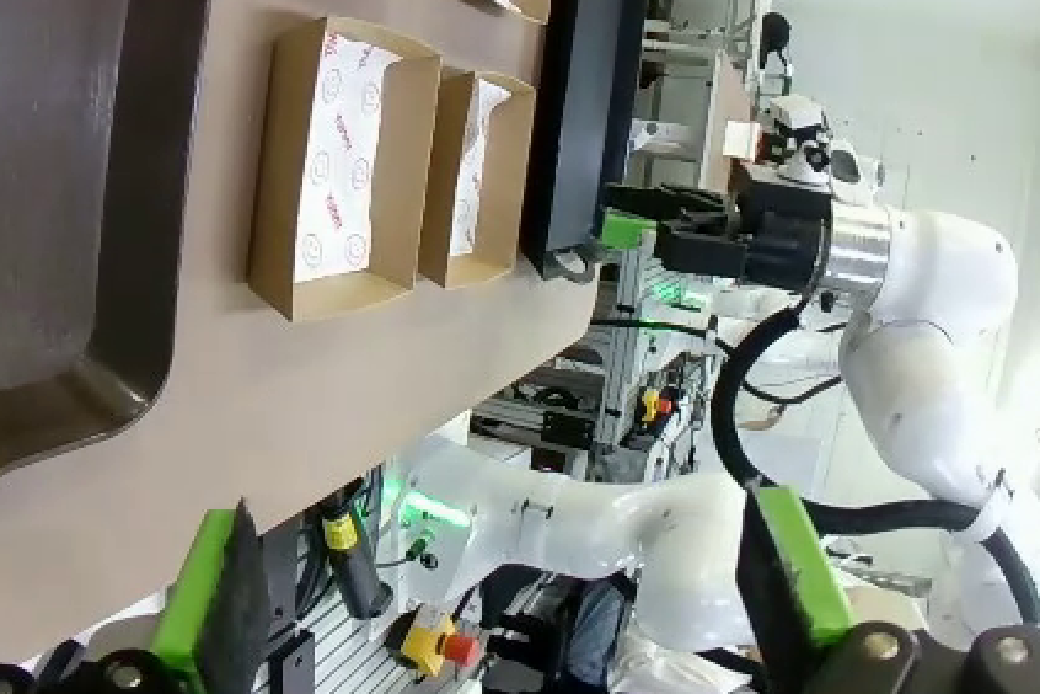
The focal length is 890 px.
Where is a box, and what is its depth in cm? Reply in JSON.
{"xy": [409, 102], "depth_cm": 51.4}
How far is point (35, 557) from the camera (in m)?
0.295
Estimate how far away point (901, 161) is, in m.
4.703
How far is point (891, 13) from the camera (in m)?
4.534
